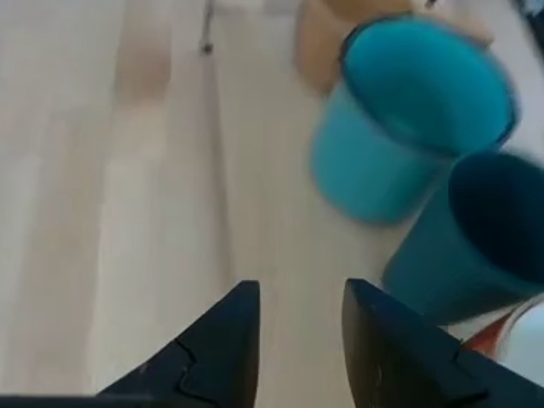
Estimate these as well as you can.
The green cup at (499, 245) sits 216 mm from the gripper's fingertips.
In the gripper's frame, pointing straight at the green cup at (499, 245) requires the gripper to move down.
